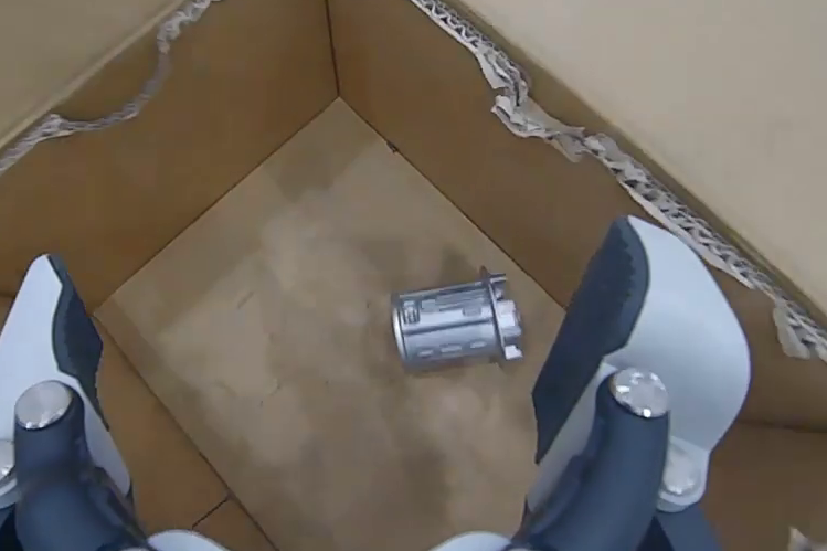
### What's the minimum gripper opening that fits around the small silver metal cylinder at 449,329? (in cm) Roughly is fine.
Approximately 4 cm.

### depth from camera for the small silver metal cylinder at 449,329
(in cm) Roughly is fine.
Approximately 29 cm.

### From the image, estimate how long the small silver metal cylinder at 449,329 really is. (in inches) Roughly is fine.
Approximately 3 in.

